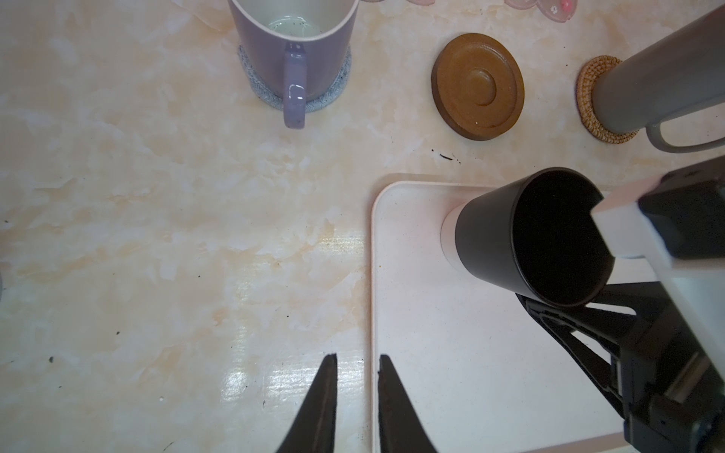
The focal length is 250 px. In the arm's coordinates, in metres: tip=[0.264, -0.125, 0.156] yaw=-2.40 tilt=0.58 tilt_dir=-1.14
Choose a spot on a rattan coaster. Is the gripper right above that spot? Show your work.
Rattan coaster: pixel (588, 98)
Where the gripper would land: (323, 294)
Offset right in the picture ~ 0.326 m
Offset up in the picture ~ 0.212 m
Picture right, in the arm's axes = (cos(yaw), sin(yaw)) = (cos(-2.40), sin(-2.40)) = (-0.737, -0.675)
Picture up, in the arm's axes = (-sin(yaw), cos(yaw)) = (0.675, -0.737)
Move = offset right * picture right + offset up * picture up = 0.326 * (-0.737, -0.675) + 0.212 * (0.675, -0.737) = (-0.097, -0.376) m
Goal = tip + move = (0.264, -0.125) + (-0.097, -0.376) = (0.167, -0.501) m
Distance to move = sqrt((-0.097)**2 + (-0.376)**2) = 0.388 m
Lined up (within 0.02 m)? 0.388 >= 0.02, so no
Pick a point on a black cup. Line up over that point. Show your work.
Black cup: pixel (490, 239)
Where the gripper would land: (323, 294)
Offset right in the picture ~ 0.113 m
Offset up in the picture ~ 0.047 m
Picture right, in the arm's axes = (cos(yaw), sin(yaw)) = (cos(-2.40), sin(-2.40)) = (-0.737, -0.675)
Picture up, in the arm's axes = (-sin(yaw), cos(yaw)) = (0.675, -0.737)
Move = offset right * picture right + offset up * picture up = 0.113 * (-0.737, -0.675) + 0.047 * (0.675, -0.737) = (-0.052, -0.111) m
Goal = tip + move = (0.264, -0.125) + (-0.052, -0.111) = (0.212, -0.236) m
Distance to move = sqrt((-0.052)**2 + (-0.111)**2) = 0.123 m
Lined up already (within 0.02 m)? 0.123 >= 0.02, so no
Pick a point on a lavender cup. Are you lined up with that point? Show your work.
Lavender cup: pixel (292, 39)
Where the gripper would land: (323, 294)
Offset right in the picture ~ -0.028 m
Offset up in the picture ~ 0.163 m
Picture right, in the arm's axes = (cos(yaw), sin(yaw)) = (cos(-2.40), sin(-2.40)) = (-0.737, -0.675)
Picture up, in the arm's axes = (-sin(yaw), cos(yaw)) = (0.675, -0.737)
Move = offset right * picture right + offset up * picture up = -0.028 * (-0.737, -0.675) + 0.163 * (0.675, -0.737) = (0.131, -0.101) m
Goal = tip + move = (0.264, -0.125) + (0.131, -0.101) = (0.395, -0.226) m
Distance to move = sqrt(0.131**2 + (-0.101)**2) = 0.165 m
Lined up (within 0.02 m)? 0.165 >= 0.02, so no
